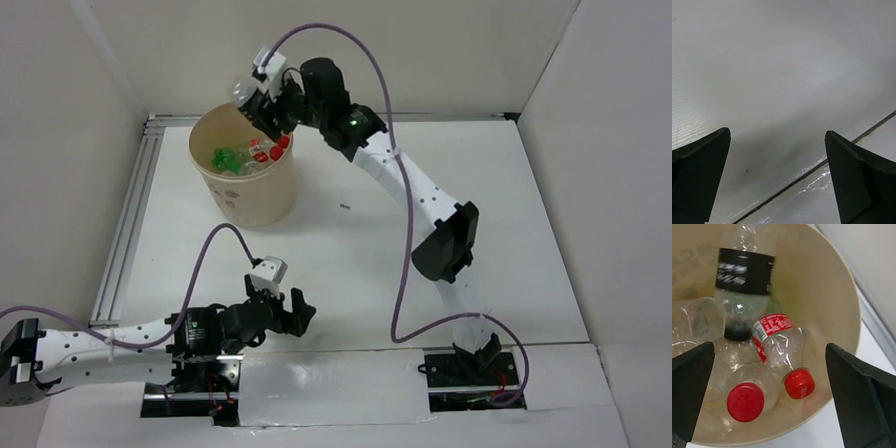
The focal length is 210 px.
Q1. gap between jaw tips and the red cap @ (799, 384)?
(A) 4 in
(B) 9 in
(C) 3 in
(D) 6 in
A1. (C) 3 in

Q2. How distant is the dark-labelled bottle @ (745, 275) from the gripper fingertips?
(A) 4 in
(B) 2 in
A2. (A) 4 in

